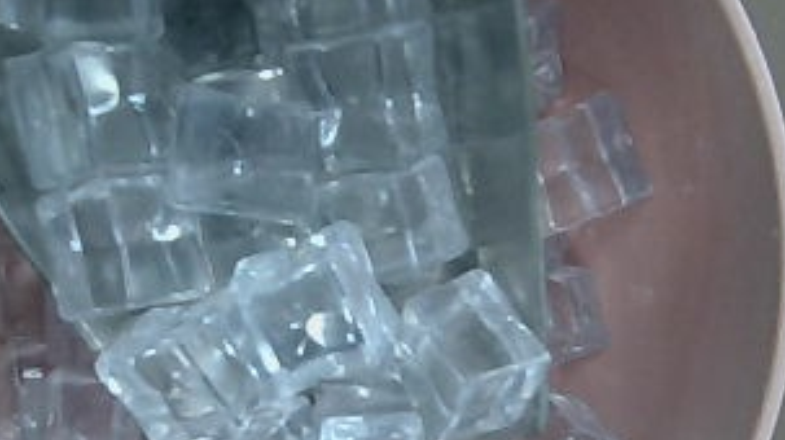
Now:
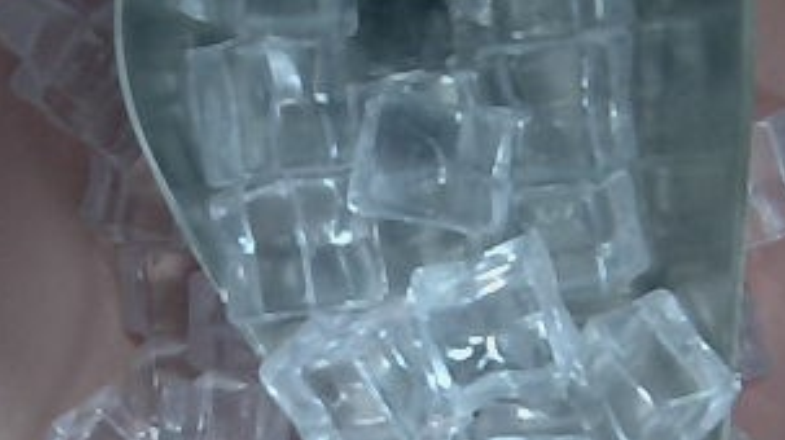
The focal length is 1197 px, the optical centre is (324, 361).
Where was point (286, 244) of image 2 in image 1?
[107, 241]
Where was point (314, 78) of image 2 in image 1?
[131, 81]
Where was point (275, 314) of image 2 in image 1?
[104, 308]
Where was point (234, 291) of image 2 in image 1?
[65, 288]
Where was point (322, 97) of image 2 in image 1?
[139, 98]
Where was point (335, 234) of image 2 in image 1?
[160, 230]
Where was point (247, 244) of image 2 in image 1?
[74, 242]
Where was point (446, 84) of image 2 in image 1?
[254, 82]
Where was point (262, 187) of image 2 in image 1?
[82, 187]
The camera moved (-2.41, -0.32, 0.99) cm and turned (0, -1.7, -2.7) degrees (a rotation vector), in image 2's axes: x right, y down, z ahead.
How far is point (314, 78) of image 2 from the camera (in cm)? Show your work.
In image 1: (131, 81)
Lens distortion: small
Without the rotation = (131, 81) rotated by (0, 1.7, 2.7) degrees = (181, 74)
Disparity in x = 181 - 314 = -133 px
Pixels from centre = 181 - 324 = -143 px
Depth = (focal length × move right - pixels from centre × move ahead) / disparity = (1197 × (-2.41) - (-143) × 0.99) / (-133) = (-2884.77 - (-141.57)) / (-133) = -2743.2 / (-133) = 20.6 cm
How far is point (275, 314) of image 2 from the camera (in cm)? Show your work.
In image 1: (104, 308)
Lens distortion: small
Without the rotation = (104, 308) rotated by (0, 1.7, 2.7) degrees = (143, 299)
Disparity in x = 143 - 275 = -132 px
Pixels from centre = 143 - 324 = -181 px
Depth = (focal length × move right - pixels from centre × move ahead) / disparity = (1197 × (-2.41) - (-181) × 0.99) / (-132) = (-2884.77 - (-179.19)) / (-132) = -2705.58 / (-132) = 20.5 cm
